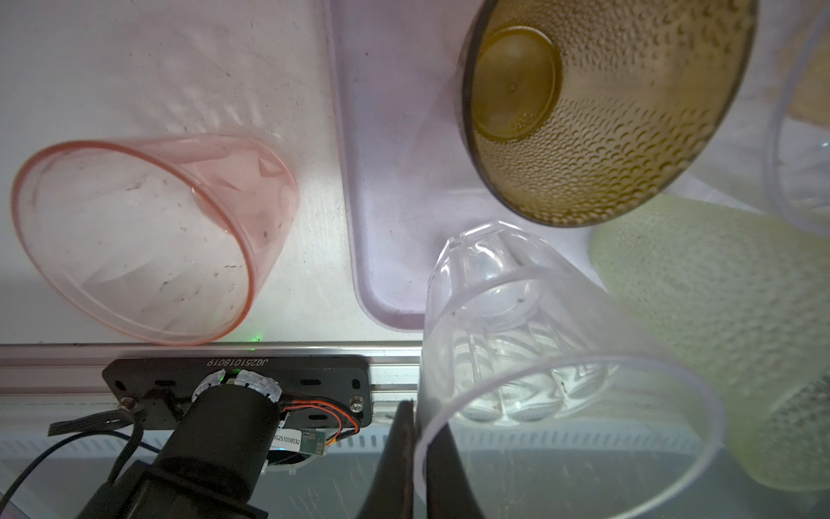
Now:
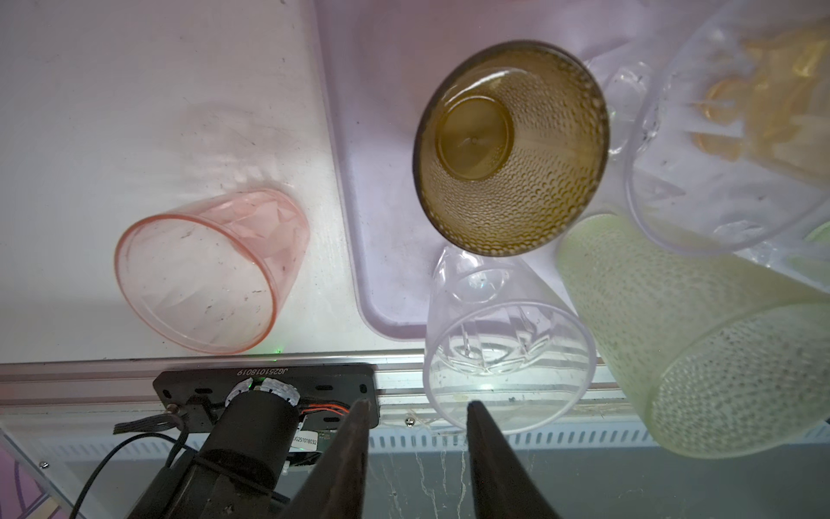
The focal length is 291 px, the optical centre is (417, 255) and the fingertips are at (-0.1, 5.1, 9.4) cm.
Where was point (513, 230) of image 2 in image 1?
[572, 196]
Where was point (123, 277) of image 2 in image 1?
[30, 234]
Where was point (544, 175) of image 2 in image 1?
[609, 129]
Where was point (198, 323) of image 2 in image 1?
[150, 304]
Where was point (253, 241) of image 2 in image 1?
[223, 194]
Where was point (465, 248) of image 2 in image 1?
[517, 215]
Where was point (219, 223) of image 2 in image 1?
[173, 162]
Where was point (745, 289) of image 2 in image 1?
out of view
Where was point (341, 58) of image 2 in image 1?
out of view
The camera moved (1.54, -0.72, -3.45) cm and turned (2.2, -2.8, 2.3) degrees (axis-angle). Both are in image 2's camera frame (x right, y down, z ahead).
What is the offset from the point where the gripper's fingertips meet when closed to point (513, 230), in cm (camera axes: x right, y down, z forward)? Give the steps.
Same point in image 1: (572, 196)
Lens distortion: small
Without the rotation = (572, 196) rotated by (-2.2, 2.8, -2.3) degrees = (587, 200)
Parallax in x = 587 - 513 = 74 px
Pixels from centre = 587 - 417 = 170 px
Depth = (focal length * move right - pixels from centre * move ahead) / parallax = (291 * 1.54 - 170 * (-3.45)) / 74 = (448.14 - (-586.5)) / 74 = 1034.64 / 74 = 14.0 cm
Right of the camera = (x - centre x) * depth / focal length = (513 - 417) * 14.0 / 291 = 4.6 cm
Down from the camera = (y - centre y) * depth / focal length = (230 - 255) * 14.0 / 291 = -1.2 cm
Offset = (right, down, depth) - fingertips = (4.6, -1.2, 14.0) - (-0.1, 5.1, 9.4) = (4.7, -6.3, 4.6) cm
If I closed now, would that point be between the fingertips? no
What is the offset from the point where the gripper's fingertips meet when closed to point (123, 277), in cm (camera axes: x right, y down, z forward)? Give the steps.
Same point in image 1: (30, 234)
Lens distortion: small
Without the rotation = (30, 234) rotated by (-2.2, 2.8, -2.3) degrees = (67, 260)
Parallax in x = 67 - 123 = -56 px
Pixels from centre = 67 - 417 = -350 px
Depth = (focal length * move right - pixels from centre * move ahead) / parallax = (291 * 1.54 - (-350) * (-3.45)) / (-56) = (448.14 - 1207.5) / (-56) = -759.36 / (-56) = 13.6 cm
Right of the camera = (x - centre x) * depth / focal length = (123 - 417) * 13.6 / 291 = -13.7 cm
Down from the camera = (y - centre y) * depth / focal length = (277 - 255) * 13.6 / 291 = 1.0 cm
Offset = (right, down, depth) - fingertips = (-13.7, 1.0, 13.6) - (-0.1, 5.1, 9.4) = (-13.6, -4.1, 4.2) cm
If I closed now, would that point be between the fingertips? no
